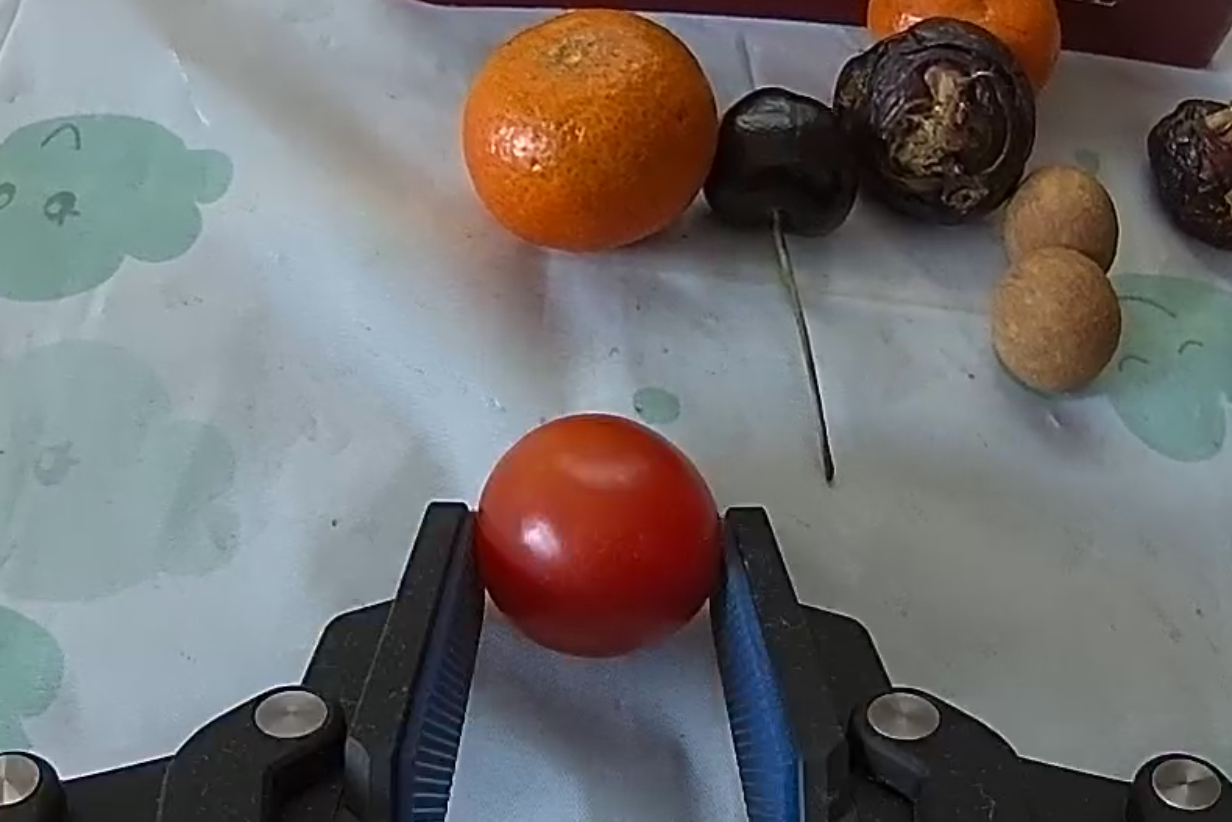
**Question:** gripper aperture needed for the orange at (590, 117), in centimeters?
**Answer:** 4.1 cm

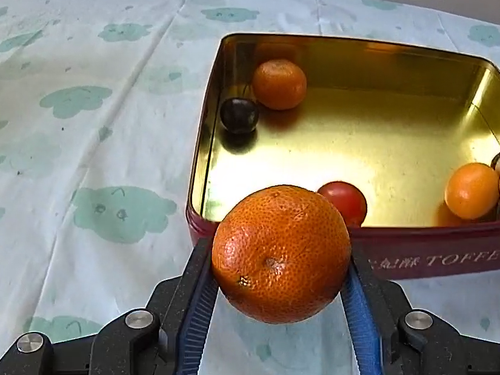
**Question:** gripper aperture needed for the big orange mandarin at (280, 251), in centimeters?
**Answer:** 3.8 cm

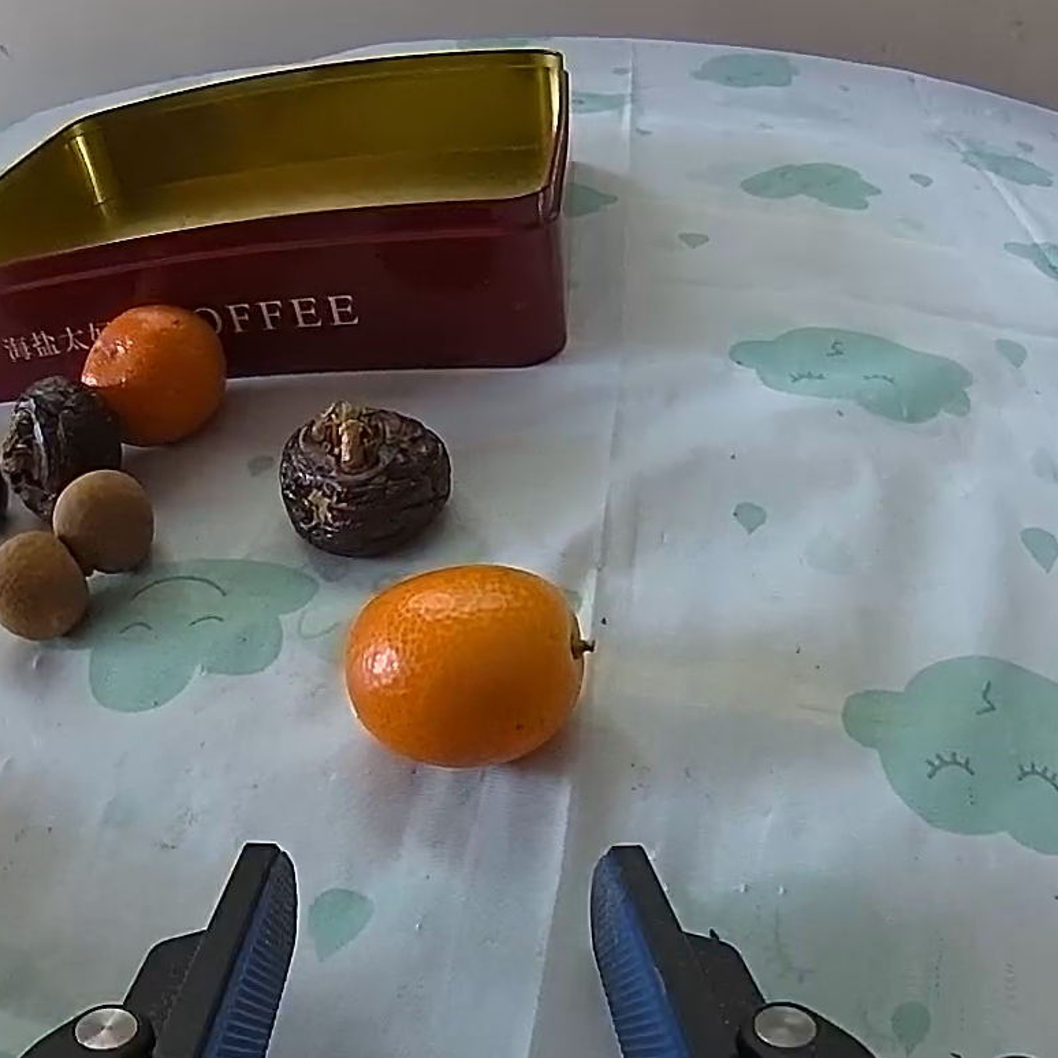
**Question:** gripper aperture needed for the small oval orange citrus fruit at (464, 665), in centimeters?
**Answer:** 4.1 cm

